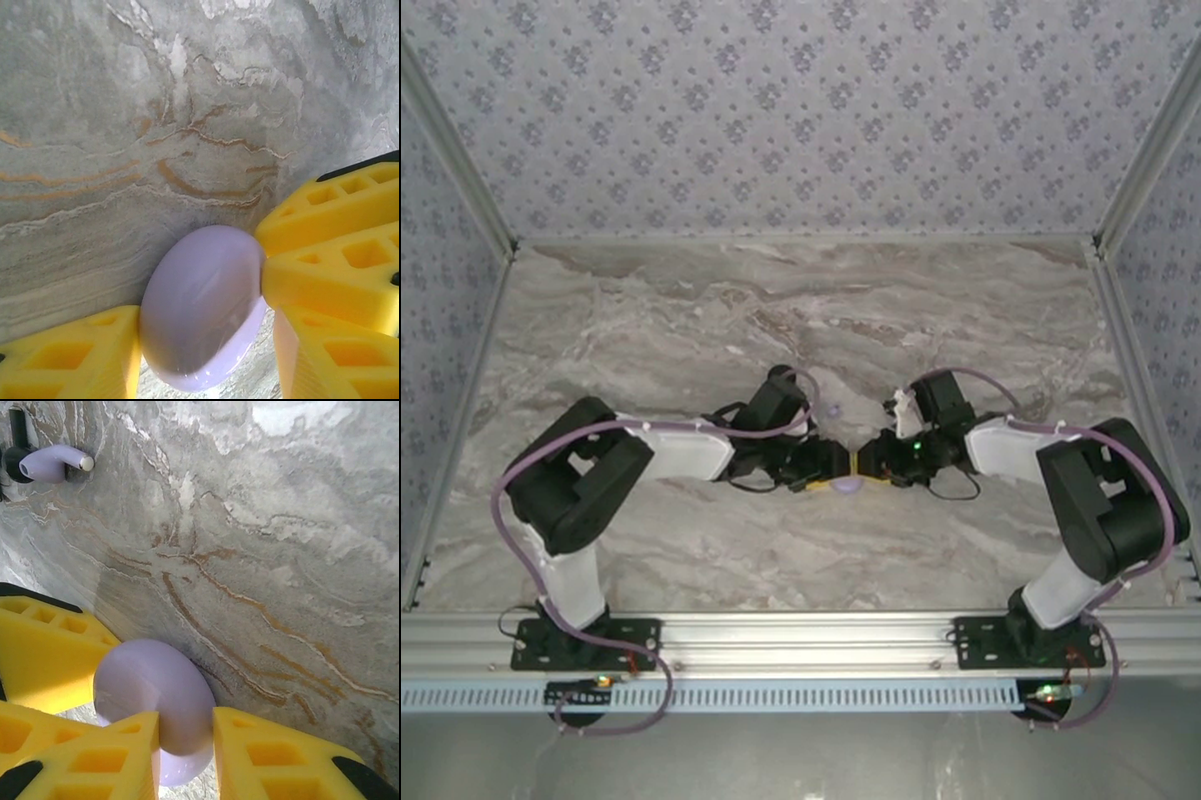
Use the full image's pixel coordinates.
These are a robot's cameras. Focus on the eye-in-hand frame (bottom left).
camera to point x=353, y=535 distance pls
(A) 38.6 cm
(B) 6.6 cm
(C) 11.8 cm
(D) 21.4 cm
(B)
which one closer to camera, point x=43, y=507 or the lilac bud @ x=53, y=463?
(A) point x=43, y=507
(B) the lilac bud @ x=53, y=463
(B)
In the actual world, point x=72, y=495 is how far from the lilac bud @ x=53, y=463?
1.4 cm
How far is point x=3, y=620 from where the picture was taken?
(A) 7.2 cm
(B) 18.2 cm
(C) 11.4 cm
(C)
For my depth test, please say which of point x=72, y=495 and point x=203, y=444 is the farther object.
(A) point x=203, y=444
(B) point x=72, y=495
(B)
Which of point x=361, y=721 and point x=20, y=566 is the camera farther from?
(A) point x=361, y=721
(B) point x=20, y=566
(B)
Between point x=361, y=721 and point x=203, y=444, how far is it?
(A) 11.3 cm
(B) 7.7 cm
(B)
